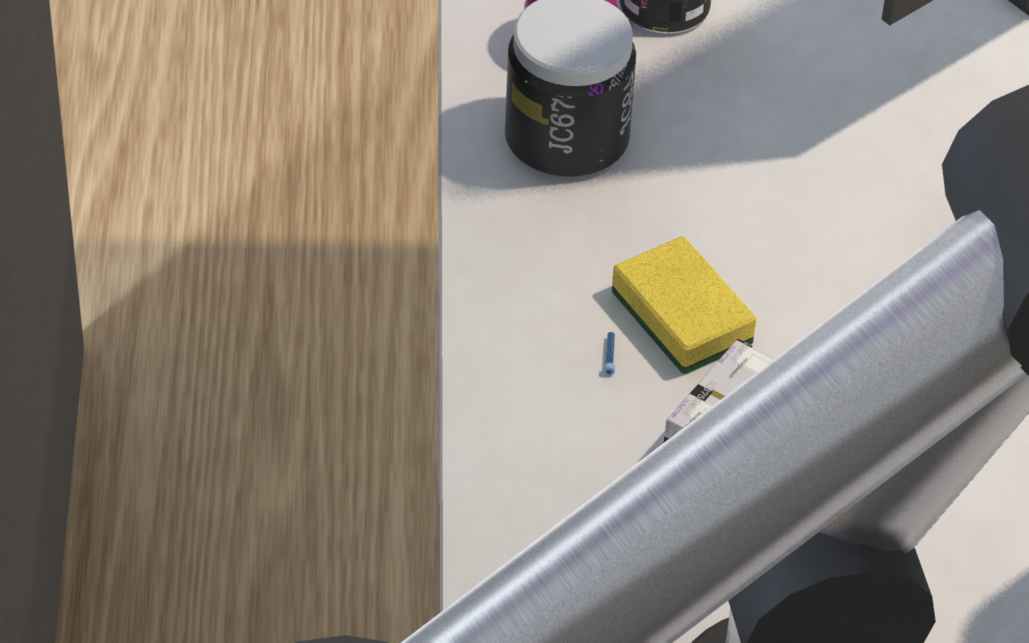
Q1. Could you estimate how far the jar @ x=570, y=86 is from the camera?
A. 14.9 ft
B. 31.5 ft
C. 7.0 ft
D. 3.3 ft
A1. C. 7.0 ft

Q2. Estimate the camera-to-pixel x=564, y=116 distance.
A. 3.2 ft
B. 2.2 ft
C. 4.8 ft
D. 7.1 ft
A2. D. 7.1 ft

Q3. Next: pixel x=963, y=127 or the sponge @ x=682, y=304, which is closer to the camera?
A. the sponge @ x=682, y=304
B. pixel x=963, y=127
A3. B. pixel x=963, y=127

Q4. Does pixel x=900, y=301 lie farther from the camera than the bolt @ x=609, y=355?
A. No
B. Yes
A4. A. No

